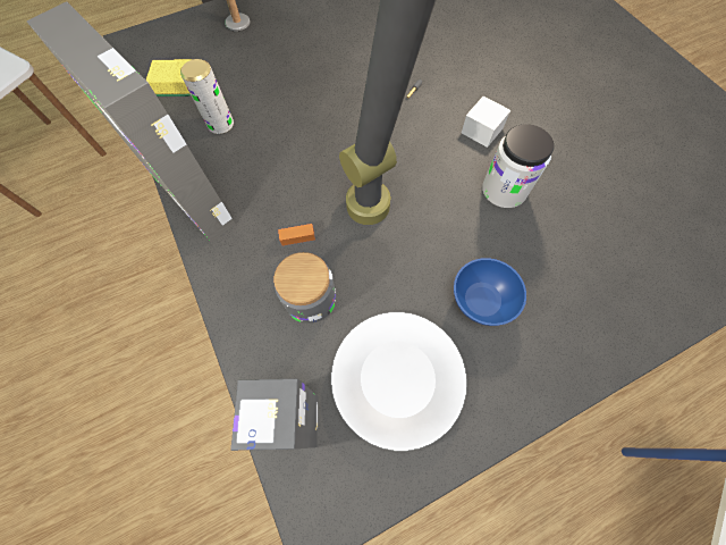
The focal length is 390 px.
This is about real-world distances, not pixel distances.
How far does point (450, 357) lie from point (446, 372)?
0.025 meters

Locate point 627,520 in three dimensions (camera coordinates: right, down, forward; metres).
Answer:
(0.817, 0.765, 1.208)

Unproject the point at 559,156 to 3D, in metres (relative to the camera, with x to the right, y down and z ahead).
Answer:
(0.381, -0.225, 0.757)

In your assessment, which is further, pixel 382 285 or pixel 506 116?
pixel 506 116

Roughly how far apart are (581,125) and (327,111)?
1.691 ft

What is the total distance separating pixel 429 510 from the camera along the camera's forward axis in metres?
1.228

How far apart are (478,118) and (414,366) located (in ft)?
1.555

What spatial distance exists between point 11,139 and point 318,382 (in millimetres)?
2200

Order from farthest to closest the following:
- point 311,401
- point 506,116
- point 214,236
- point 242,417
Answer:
point 506,116 > point 214,236 > point 311,401 > point 242,417

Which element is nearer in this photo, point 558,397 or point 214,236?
point 558,397

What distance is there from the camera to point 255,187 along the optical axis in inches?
29.15

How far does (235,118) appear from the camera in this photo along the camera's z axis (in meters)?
0.811

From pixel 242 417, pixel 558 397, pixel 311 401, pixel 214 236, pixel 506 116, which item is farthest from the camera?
pixel 506 116

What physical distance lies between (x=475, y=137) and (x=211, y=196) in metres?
0.506

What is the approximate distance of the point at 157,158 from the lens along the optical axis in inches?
19.77

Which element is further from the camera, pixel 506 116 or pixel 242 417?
pixel 506 116

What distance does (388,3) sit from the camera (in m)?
0.323

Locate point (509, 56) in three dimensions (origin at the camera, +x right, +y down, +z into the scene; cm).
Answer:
(32.6, -48.0, 87.0)

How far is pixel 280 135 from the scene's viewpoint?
79.0 centimetres

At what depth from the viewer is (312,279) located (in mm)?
559

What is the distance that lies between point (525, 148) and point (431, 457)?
48.0cm

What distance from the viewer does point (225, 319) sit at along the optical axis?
2.092ft

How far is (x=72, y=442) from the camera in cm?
132.6
